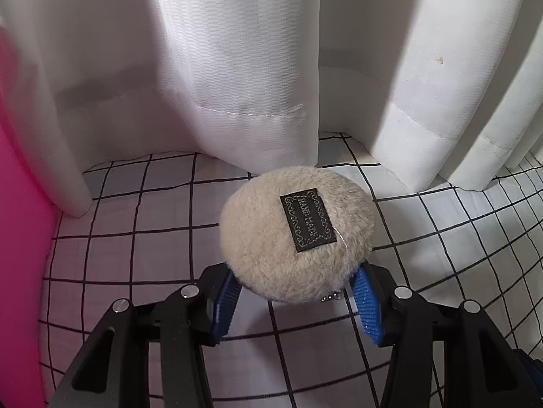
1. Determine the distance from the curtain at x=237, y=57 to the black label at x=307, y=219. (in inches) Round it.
3 in.
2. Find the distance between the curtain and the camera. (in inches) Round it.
4 in.
